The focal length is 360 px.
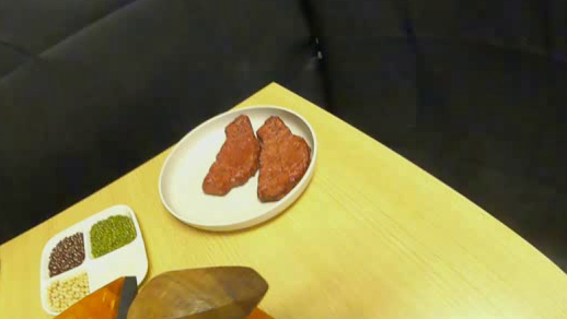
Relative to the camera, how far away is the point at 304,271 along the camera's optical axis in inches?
12.55

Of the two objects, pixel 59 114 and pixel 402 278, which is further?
pixel 59 114

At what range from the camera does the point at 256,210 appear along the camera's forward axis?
1.258 ft

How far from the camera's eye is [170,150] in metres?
0.528

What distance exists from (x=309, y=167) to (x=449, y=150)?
1.741ft

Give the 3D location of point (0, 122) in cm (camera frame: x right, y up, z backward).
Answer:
(-45.5, 6.0, -43.4)

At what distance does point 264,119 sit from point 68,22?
37.0 cm

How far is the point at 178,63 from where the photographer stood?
24.87 inches

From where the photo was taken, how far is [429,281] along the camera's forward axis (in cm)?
27.5

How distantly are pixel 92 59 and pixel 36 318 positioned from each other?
0.479 meters

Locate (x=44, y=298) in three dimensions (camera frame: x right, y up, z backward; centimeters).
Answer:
(-27.2, -21.2, -33.2)

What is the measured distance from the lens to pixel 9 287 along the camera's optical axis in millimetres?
363

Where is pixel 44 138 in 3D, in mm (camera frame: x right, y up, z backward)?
(-405, 35, -500)

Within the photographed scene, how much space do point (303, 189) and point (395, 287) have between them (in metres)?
0.158

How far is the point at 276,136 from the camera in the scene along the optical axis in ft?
1.453

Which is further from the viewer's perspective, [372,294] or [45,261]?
[45,261]

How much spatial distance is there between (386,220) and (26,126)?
0.560 meters

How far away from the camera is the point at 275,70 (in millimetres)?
808

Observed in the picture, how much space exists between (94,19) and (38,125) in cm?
23.5

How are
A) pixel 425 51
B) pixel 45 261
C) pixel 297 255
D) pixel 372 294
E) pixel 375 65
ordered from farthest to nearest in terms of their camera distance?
pixel 375 65 > pixel 425 51 > pixel 45 261 > pixel 297 255 > pixel 372 294

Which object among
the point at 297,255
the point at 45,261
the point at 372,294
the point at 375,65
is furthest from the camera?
the point at 375,65

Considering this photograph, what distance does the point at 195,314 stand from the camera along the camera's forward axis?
7.2 cm

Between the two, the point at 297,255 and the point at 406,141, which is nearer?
the point at 297,255
